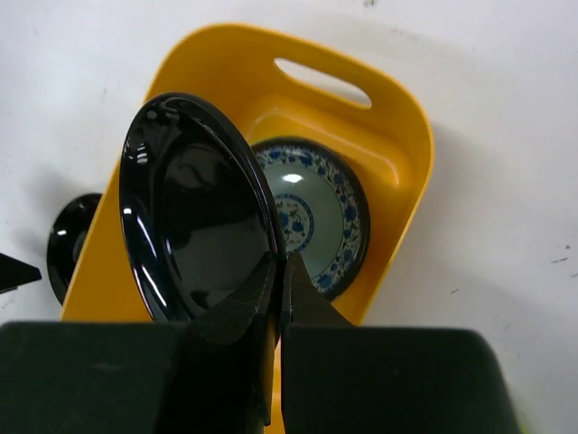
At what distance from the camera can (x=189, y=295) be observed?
18.7cm

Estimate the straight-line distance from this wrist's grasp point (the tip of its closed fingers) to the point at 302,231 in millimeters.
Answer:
157

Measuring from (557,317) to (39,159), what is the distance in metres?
0.588

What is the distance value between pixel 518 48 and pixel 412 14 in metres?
0.092

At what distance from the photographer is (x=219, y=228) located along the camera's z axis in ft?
0.566

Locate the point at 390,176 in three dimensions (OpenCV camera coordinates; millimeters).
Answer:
(81, -33, 308)

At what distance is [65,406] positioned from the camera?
0.029 metres

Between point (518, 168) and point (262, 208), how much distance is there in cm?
23.8

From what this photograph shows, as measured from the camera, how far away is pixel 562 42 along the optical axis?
0.272 metres

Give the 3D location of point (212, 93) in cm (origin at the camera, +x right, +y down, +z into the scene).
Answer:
(-7.2, -10.3, 30.2)

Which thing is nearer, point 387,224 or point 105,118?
point 387,224

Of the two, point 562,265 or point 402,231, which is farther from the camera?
point 562,265

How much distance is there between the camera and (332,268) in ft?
0.959

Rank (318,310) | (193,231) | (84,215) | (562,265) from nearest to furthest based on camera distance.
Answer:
(318,310), (193,231), (562,265), (84,215)

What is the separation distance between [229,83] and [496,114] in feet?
0.729

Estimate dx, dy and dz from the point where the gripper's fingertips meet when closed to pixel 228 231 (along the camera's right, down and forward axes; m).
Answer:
(-0.027, -0.011, 0.020)

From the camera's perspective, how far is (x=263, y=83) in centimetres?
30.8

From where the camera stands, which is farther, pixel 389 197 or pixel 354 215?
pixel 389 197

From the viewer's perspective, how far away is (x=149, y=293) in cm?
19.1

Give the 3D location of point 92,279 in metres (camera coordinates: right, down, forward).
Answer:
(-0.164, 0.053, 0.283)

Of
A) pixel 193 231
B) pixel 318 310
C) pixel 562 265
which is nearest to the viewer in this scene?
pixel 318 310

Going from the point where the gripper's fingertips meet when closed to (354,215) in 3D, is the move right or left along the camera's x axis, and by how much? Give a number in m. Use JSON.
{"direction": "right", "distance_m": 0.052}

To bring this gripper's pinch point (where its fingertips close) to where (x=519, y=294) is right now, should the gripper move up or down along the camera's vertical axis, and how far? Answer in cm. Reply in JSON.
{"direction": "down", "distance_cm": 4.4}

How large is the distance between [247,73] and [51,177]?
0.322 metres

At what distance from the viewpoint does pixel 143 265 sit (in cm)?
19.3

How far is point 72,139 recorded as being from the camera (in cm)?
43.8

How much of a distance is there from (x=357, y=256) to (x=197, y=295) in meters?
0.138
